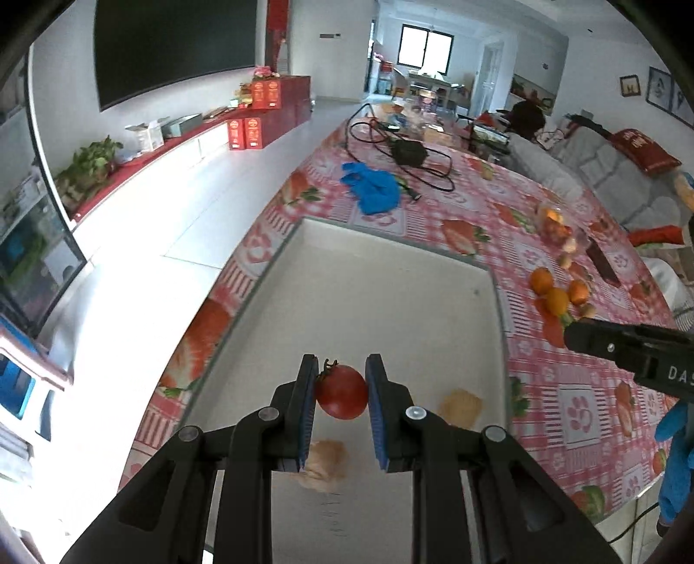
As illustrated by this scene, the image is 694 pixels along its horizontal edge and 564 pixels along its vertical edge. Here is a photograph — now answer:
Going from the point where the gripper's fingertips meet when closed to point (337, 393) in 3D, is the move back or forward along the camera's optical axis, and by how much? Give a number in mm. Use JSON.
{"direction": "back", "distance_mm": 25}

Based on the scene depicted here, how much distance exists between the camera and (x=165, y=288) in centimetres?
91.7

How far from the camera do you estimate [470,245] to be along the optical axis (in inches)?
12.73

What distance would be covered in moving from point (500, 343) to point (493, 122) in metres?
2.82

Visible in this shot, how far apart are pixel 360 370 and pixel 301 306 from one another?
77 millimetres

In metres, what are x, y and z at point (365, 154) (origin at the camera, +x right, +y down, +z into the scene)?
(0.053, -0.293, 0.497)

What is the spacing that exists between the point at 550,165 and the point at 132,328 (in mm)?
2607

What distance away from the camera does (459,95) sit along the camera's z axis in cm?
401.1

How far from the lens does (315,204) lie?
1.135 feet

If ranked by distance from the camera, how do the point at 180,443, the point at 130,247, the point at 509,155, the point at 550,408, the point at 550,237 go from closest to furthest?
the point at 180,443
the point at 550,408
the point at 550,237
the point at 509,155
the point at 130,247

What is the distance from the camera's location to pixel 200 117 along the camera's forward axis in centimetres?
145.5

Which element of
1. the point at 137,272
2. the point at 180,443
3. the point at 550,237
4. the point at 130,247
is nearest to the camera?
the point at 180,443

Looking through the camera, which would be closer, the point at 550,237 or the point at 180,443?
the point at 180,443

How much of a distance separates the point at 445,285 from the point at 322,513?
0.782 feet

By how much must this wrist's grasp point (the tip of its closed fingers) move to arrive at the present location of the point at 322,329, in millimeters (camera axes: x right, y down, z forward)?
(-14, -7, 90)

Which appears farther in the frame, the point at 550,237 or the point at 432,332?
the point at 550,237

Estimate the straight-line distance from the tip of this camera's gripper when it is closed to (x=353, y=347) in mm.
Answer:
82

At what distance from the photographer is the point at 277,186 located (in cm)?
148.1

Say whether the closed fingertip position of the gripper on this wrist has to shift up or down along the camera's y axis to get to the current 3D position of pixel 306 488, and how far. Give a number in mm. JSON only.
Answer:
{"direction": "down", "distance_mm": 89}

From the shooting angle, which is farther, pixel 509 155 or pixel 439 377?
pixel 509 155

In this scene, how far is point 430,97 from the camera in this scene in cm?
92.1

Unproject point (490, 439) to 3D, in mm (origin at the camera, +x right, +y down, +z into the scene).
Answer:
(45, 43, 62)

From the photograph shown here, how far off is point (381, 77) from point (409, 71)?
627 millimetres

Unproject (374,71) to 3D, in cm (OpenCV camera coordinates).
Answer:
(70.2, -450.9, 392.3)

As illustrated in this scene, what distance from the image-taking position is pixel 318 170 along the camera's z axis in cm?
39.9

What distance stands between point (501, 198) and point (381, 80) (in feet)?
18.73

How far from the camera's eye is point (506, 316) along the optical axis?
25.0cm
